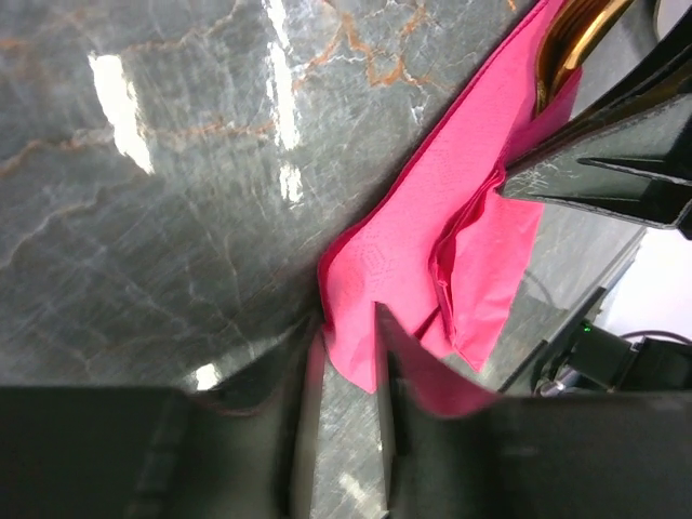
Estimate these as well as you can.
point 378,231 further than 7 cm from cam yes
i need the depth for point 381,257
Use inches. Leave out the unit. 6.3
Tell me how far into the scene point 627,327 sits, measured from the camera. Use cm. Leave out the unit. 78.9
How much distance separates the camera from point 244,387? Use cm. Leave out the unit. 7.8
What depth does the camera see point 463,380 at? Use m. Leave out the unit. 0.087
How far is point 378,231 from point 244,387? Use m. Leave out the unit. 0.088
